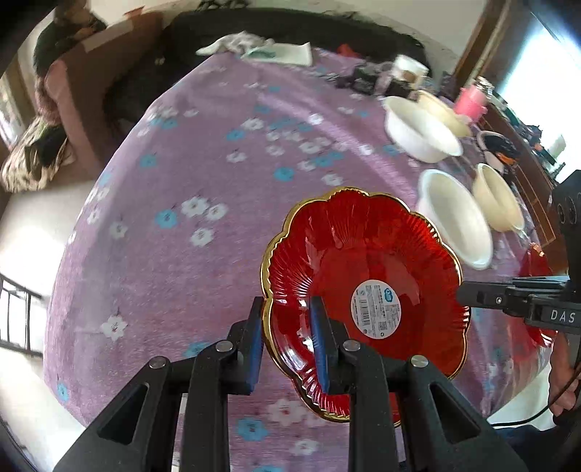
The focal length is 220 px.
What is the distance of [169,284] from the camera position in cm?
16.8

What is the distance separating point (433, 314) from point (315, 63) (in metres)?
0.613

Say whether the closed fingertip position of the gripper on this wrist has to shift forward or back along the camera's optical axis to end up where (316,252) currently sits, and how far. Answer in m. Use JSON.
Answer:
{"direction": "forward", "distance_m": 0.028}

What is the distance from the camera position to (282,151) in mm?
260

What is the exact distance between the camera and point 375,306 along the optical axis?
154 millimetres

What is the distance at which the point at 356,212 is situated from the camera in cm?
17.2

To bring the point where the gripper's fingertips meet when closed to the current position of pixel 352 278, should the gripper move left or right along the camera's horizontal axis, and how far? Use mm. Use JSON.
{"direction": "right", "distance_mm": 47}

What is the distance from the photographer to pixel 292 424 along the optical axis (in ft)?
0.425

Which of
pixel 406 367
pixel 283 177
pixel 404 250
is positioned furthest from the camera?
pixel 283 177

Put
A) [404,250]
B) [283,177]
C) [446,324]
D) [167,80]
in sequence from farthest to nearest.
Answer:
1. [167,80]
2. [283,177]
3. [404,250]
4. [446,324]

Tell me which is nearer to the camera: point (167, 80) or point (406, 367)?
point (406, 367)

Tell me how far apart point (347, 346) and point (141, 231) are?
20.5cm

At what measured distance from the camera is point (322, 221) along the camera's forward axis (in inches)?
6.31

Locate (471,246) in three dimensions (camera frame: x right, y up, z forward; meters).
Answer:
(0.241, -0.003, 0.222)

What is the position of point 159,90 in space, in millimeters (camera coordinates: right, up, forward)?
(-720, 854, 863)

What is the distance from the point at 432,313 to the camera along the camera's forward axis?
6.03 inches

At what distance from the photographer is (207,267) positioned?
182 millimetres

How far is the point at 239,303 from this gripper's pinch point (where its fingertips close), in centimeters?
6.0

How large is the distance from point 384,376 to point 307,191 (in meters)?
0.203

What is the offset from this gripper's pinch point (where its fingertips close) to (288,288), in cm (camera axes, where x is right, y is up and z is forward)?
(-0.1, 0.9, 0.2)

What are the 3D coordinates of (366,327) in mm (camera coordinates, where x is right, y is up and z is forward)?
(55, -59, 146)

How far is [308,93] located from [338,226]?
31.9 centimetres

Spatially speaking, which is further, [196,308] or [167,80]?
[167,80]

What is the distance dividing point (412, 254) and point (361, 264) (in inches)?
2.04

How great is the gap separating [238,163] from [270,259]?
0.528 feet

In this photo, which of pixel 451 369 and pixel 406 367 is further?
pixel 451 369

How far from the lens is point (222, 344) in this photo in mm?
78
